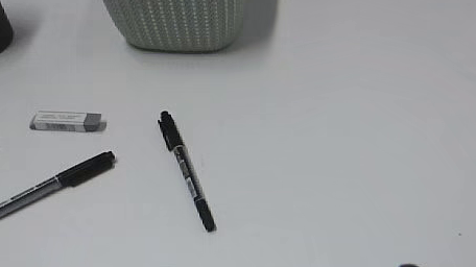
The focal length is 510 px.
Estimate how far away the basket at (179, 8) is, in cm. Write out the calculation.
True span ≈ 13.2 cm
Edge pixels: (108, 11), (244, 11)
Span in the image = 244 - 108 = 136 px
Distance = focal length · true span / span in the image = 510 · 13.2 / 136 = 49.5 cm
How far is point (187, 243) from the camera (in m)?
0.393
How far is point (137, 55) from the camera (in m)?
0.530
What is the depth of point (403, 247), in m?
0.394
